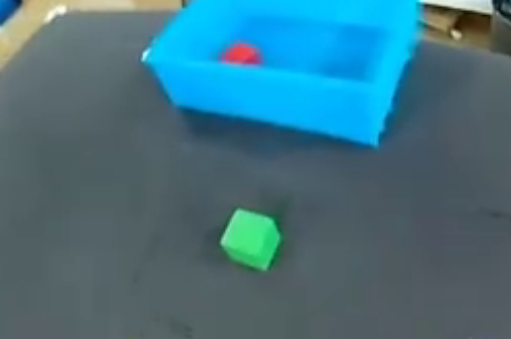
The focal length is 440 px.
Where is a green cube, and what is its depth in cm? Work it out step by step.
Position in the image: (251, 238)
Endpoints: (226, 230), (277, 247)
Span in pixels = √((277 - 226)² + (247 - 230)²) = 54 px
Actual span ≈ 3.8 cm
Depth = focal length · actual span / span in pixels = 440 · 3.8 / 54 = 31.0 cm
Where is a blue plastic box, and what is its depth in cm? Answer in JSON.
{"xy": [334, 32], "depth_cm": 44.0}
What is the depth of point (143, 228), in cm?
35.3
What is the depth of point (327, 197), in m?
0.341
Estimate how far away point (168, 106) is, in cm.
42.7
